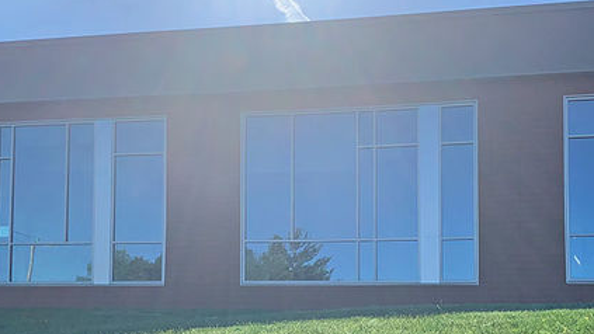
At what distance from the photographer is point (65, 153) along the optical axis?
764 inches

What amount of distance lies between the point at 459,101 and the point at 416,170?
4.78 feet

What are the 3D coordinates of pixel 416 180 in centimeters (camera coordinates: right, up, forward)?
(215, -24, 1739)

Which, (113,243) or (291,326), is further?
(113,243)

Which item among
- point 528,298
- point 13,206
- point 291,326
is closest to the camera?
point 291,326

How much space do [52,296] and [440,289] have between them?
297 inches

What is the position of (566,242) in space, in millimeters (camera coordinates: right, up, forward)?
(4590, -1280, 16346)

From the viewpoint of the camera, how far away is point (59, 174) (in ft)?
63.6

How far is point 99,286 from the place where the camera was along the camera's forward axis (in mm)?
18847

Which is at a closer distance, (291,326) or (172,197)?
(291,326)

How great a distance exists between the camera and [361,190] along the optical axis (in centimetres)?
1773

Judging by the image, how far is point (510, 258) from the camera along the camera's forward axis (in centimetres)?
1656

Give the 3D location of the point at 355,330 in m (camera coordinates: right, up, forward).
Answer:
(0.62, -1.72, 10.22)

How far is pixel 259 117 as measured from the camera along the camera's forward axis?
18490 mm

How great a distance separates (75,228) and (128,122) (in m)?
2.29

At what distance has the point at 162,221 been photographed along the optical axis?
18601 millimetres

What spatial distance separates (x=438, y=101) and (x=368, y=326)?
767 centimetres

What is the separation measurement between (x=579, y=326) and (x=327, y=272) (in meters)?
8.40

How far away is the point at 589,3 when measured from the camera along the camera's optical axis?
1651cm

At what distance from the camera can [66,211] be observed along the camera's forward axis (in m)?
19.3

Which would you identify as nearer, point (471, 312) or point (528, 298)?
point (471, 312)

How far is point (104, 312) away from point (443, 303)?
5.79 metres

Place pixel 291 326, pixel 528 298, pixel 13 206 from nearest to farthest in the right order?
1. pixel 291 326
2. pixel 528 298
3. pixel 13 206
